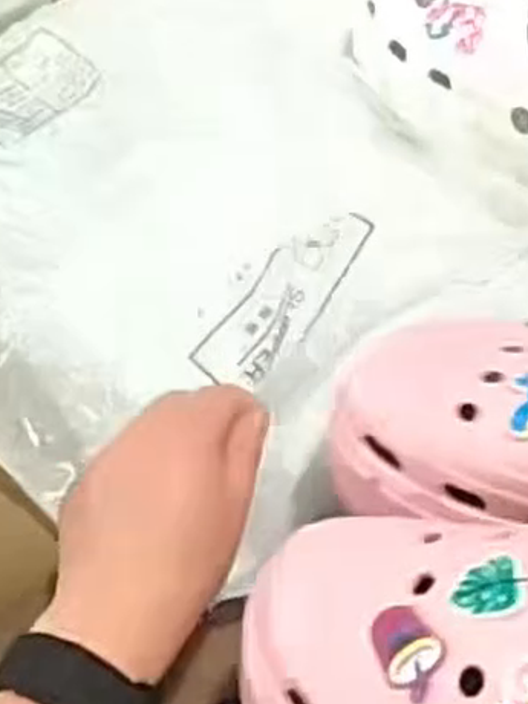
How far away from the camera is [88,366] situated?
0.562 m

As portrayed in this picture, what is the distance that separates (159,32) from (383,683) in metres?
0.422

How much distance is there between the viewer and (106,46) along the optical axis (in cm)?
61.7

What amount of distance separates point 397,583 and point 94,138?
341 millimetres

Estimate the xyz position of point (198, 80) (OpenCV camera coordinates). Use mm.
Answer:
(-40, -164, 612)

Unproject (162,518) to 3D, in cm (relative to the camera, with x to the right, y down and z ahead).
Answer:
(-4.1, 6.7, 44.2)

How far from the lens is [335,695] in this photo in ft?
1.165

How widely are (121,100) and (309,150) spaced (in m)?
0.116

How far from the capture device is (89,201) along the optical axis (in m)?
0.588

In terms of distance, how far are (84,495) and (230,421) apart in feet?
0.231

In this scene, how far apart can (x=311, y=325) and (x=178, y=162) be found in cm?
13.8

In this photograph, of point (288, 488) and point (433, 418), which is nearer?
point (433, 418)

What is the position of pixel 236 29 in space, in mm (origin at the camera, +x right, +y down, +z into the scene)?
(-18, -201, 627)

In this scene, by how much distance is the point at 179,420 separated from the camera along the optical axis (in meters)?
0.462

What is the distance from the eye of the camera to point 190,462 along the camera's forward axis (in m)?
0.454

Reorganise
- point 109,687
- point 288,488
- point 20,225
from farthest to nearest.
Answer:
point 20,225 → point 288,488 → point 109,687

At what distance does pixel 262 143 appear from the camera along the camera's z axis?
0.600 metres

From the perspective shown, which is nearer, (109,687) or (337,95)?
(109,687)

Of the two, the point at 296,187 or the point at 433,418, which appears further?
the point at 296,187

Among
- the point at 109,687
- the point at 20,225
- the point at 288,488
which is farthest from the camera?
the point at 20,225

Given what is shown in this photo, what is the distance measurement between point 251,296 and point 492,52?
18.6 cm

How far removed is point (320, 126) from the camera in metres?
0.601

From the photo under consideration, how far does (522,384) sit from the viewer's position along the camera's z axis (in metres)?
0.409
